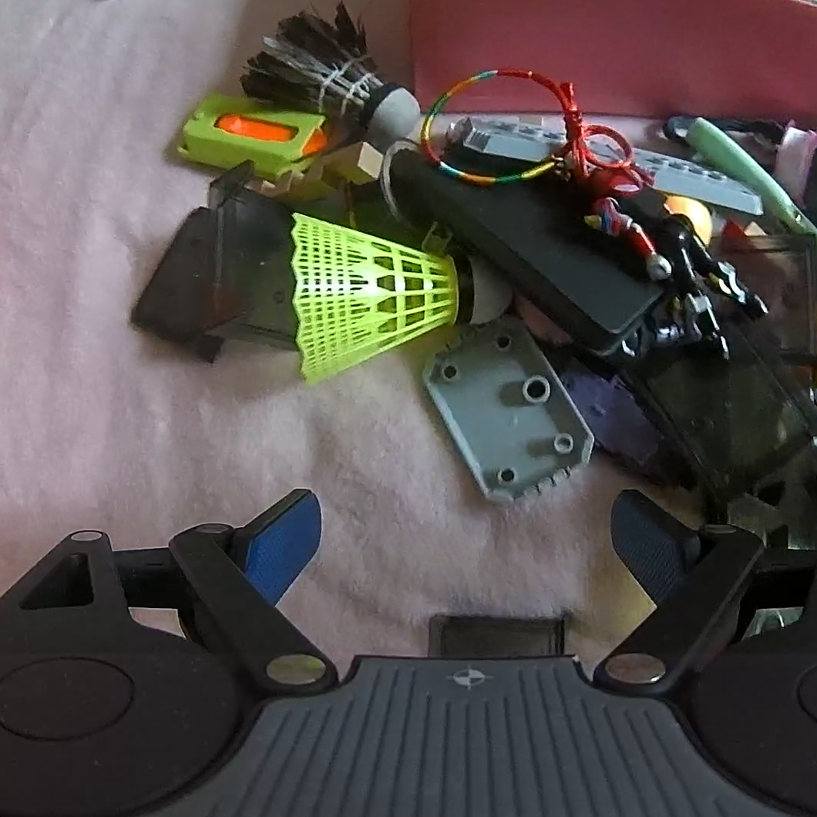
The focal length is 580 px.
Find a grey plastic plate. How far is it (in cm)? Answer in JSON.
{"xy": [517, 430], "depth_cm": 21.6}
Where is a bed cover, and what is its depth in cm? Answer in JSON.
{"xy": [33, 99], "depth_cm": 26.9}
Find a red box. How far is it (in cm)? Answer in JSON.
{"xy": [650, 44], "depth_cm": 21.8}
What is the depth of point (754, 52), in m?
0.216
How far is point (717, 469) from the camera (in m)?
0.195
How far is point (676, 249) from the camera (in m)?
0.193
